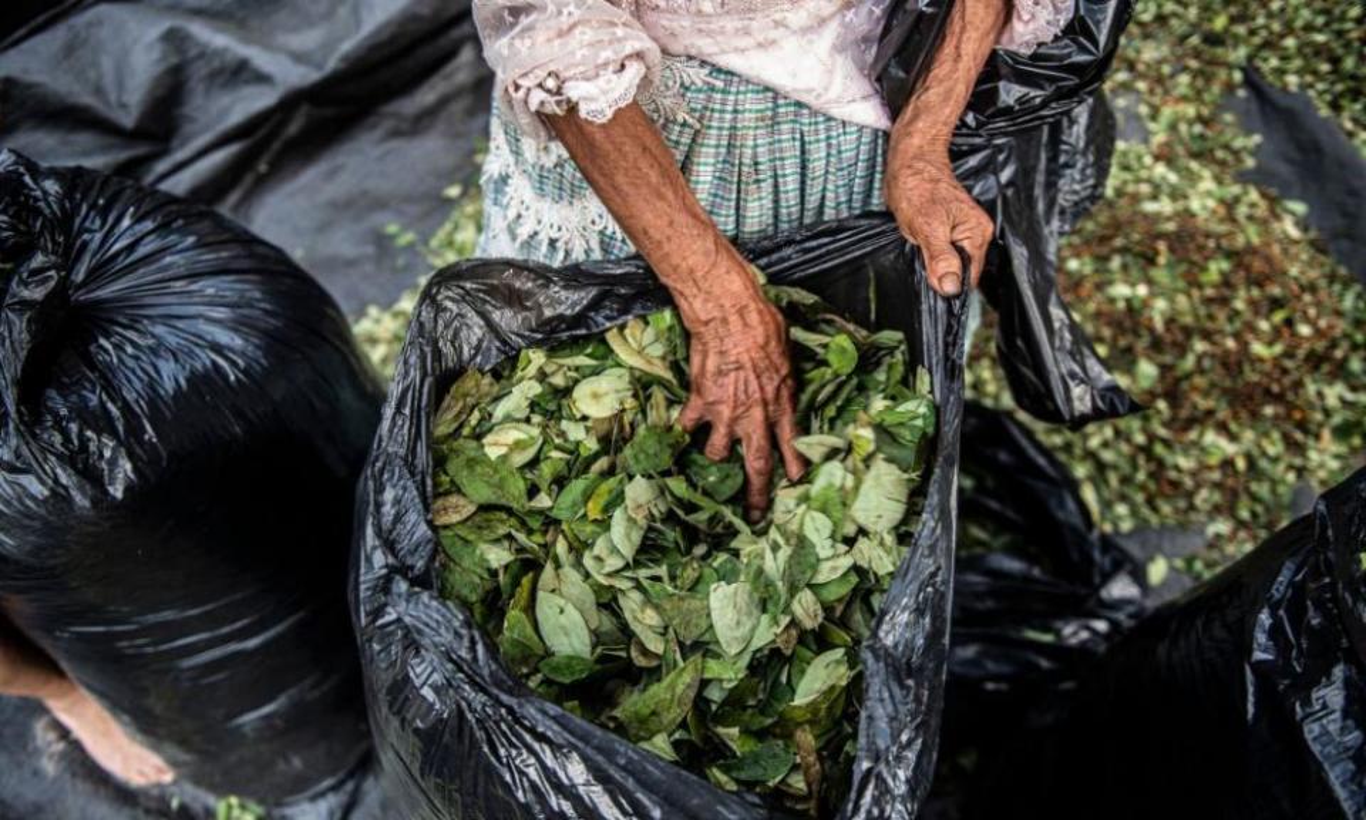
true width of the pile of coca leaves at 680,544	43 centimetres
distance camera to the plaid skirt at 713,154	137 centimetres
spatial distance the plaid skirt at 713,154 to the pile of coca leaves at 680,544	36 centimetres
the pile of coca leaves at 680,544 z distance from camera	134 centimetres
